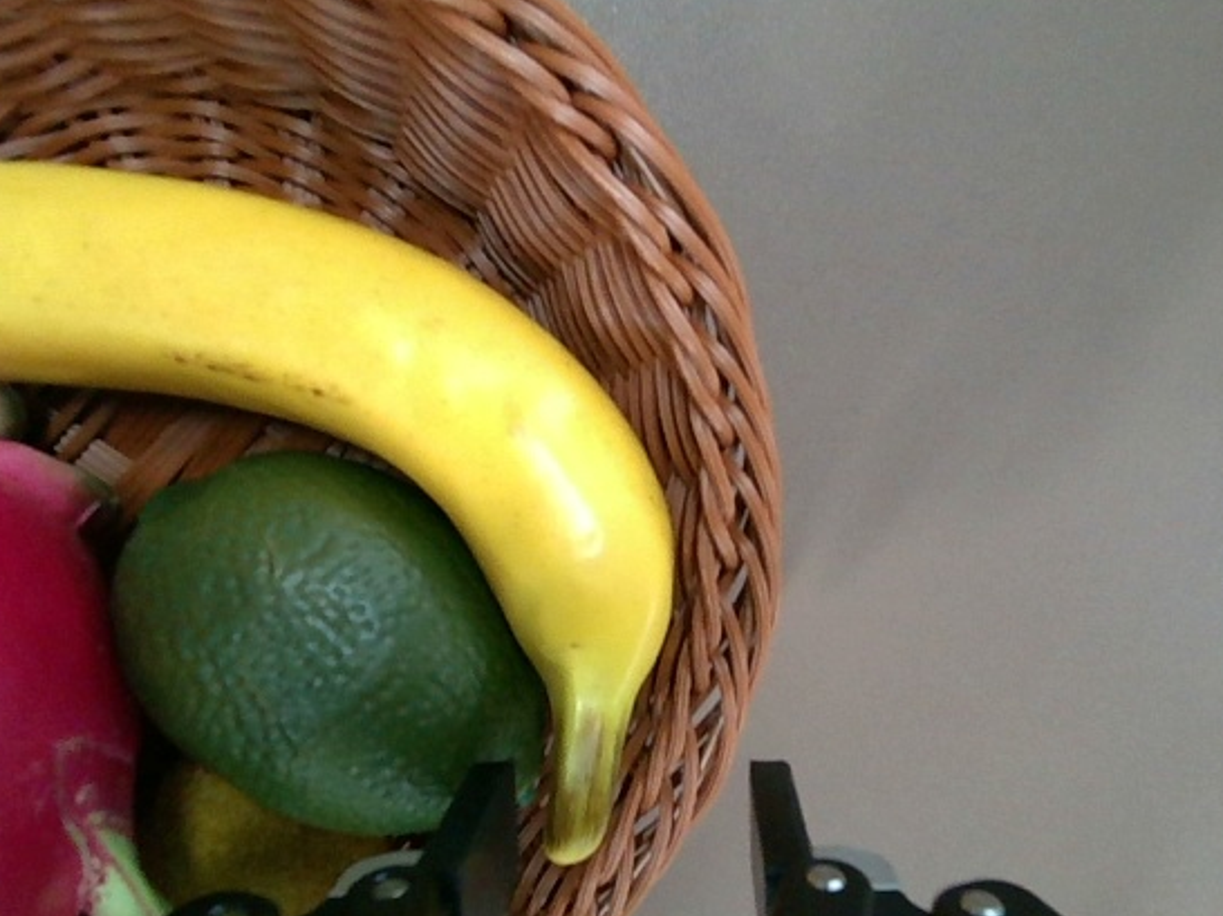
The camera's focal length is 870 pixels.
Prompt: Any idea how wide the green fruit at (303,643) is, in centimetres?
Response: Roughly 5.5 cm.

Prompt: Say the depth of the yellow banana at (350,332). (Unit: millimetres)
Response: Estimated at 136 mm.

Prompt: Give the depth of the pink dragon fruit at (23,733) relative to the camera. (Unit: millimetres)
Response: Maybe 122 mm.

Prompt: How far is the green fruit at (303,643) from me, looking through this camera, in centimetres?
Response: Somewhere near 13.4 cm.

